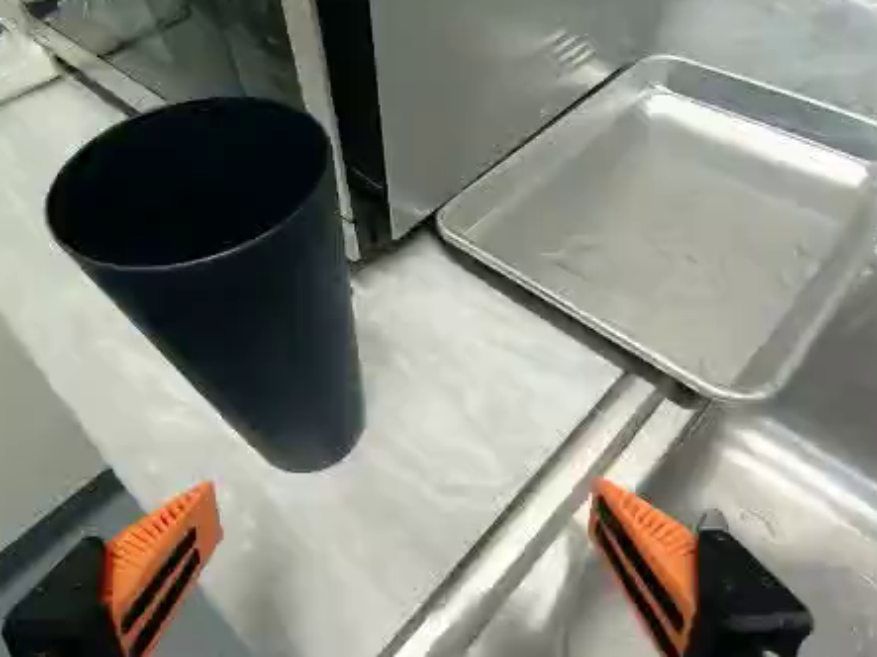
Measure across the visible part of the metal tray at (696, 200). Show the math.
True size: about 24.2 cm
Opposite edges: (560, 118), (847, 290)
Size in pixels = sqrt((847 - 560)^2 + (290 - 118)^2) = 335 px
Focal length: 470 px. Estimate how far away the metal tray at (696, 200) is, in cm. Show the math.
Distance = focal length * true size / size in pixels = 470 * 24.2 / 335 = 34.0 cm
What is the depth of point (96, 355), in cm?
33.7
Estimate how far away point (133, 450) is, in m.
0.297
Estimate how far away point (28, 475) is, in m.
1.041
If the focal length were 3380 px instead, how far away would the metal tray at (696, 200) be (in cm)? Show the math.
Distance = focal length * true size / size in pixels = 3380 * 24.2 / 335 = 244.2 cm
